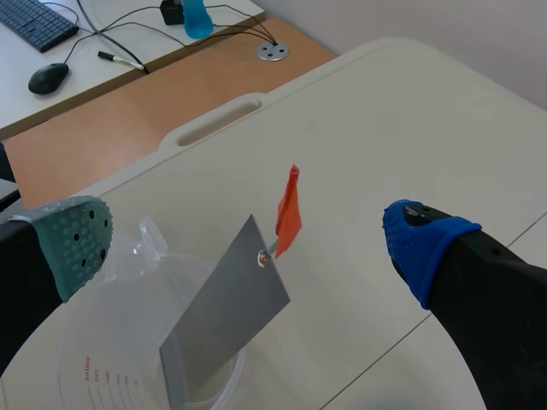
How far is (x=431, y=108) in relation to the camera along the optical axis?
34.4cm

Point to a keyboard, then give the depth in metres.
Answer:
(34,21), 0.855 metres

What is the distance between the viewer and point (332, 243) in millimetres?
272

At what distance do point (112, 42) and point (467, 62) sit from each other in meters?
0.78

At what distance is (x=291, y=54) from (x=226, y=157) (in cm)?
52.8

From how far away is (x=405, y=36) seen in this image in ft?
1.89

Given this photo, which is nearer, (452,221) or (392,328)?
(452,221)

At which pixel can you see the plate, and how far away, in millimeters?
[226, 312], 155 millimeters

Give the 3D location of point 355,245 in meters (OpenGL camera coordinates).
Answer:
(0.061, -0.034, -0.270)

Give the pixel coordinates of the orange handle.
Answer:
(288, 213)

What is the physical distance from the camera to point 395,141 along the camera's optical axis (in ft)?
1.06

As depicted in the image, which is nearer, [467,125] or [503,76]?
[467,125]

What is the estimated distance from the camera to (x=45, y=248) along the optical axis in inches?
3.32

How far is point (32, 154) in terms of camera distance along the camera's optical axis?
64.8 centimetres

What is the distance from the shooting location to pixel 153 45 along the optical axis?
788 mm

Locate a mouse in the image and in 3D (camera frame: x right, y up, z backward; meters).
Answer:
(47, 77), at (-0.502, 0.273, -0.716)

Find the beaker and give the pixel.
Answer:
[111,359]

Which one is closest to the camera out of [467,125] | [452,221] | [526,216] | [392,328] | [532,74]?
[452,221]

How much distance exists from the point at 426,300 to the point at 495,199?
236mm

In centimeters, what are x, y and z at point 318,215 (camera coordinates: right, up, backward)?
(3.4, -1.1, -28.6)

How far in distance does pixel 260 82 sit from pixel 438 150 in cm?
48.7

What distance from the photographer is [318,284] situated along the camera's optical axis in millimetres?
255
